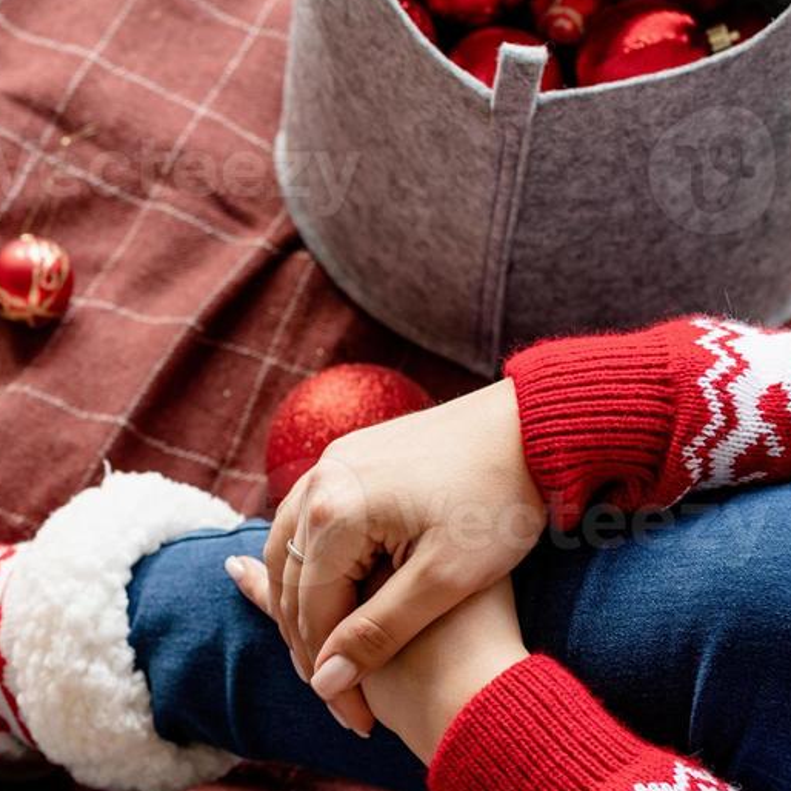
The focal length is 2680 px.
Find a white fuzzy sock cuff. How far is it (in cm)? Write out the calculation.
Pixel: (94, 634)
Edges: (99, 788), (106, 477)
Span in pixels = sqrt((106 - 99)**2 + (788 - 477)**2) = 311 px
Real span ~ 13.4 cm
Depth = focal length * real span / span in pixels = 2680 * 13.4 / 311 = 115.5 cm
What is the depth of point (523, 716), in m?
1.020
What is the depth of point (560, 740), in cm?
101.3
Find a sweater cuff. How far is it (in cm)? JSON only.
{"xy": [531, 762], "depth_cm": 101.5}
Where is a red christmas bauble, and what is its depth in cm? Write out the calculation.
Pixel: (333, 414)
Edges: (267, 457), (405, 374)
Span in pixels = sqrt((405 - 267)**2 + (457 - 374)**2) = 161 px
Real span ~ 7.6 cm
Depth = focal length * real span / span in pixels = 2680 * 7.6 / 161 = 126.5 cm
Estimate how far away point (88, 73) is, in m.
1.419
